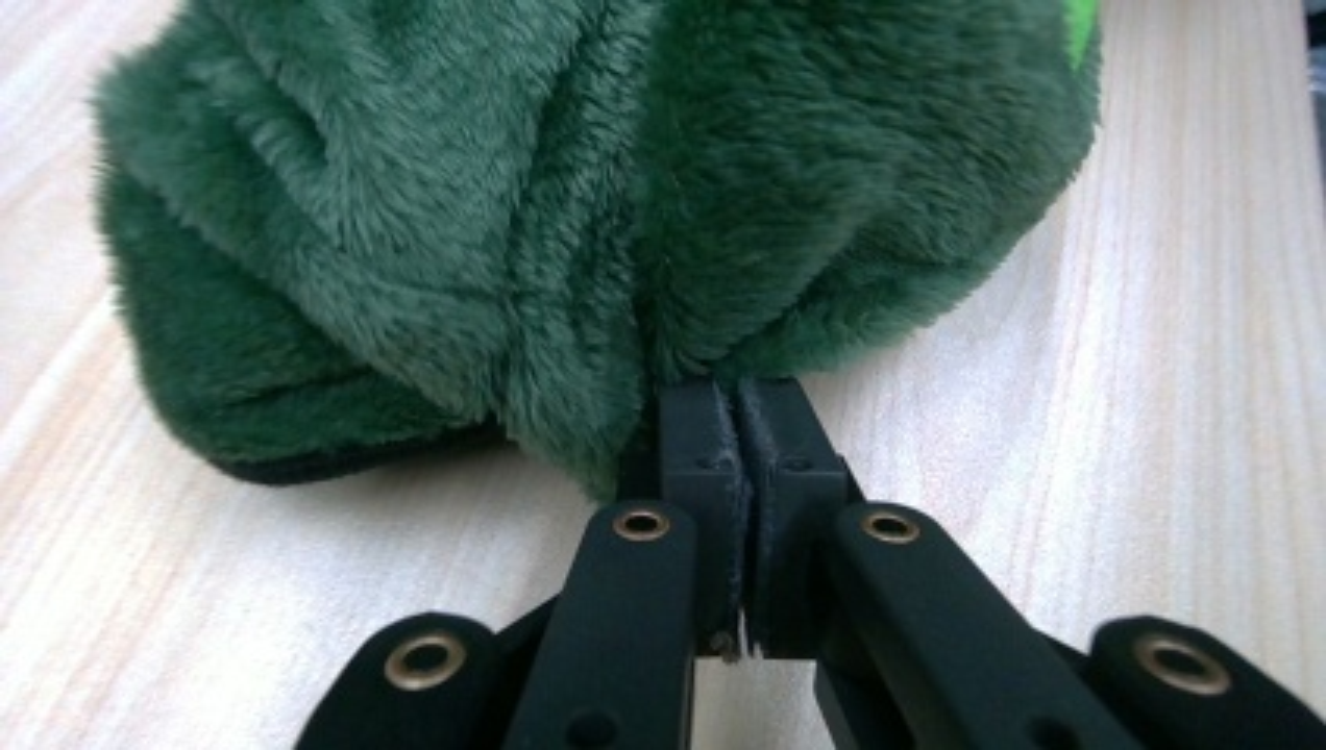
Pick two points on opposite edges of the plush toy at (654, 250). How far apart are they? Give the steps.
Physical size ≈ 11.0 cm
Edge pixels: (114, 250), (1008, 250)
Apparent size = 1008 - 114 = 894 px
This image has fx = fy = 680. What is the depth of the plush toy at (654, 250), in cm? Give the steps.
Distance = focal length · physical size / apparent size = 680 · 11.0 / 894 = 8.4 cm
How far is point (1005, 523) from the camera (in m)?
0.117
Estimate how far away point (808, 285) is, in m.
0.093
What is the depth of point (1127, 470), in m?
0.121
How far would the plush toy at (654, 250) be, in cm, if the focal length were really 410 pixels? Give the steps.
Distance = focal length · physical size / apparent size = 410 · 11.0 / 894 = 5.0 cm
